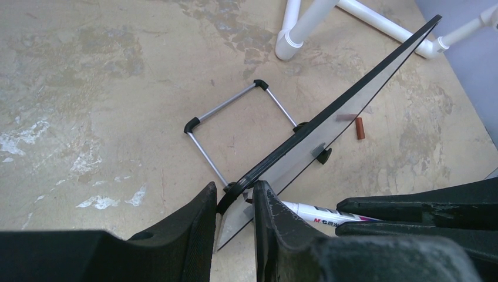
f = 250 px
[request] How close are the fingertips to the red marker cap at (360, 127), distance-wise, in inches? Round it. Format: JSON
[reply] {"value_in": 15}
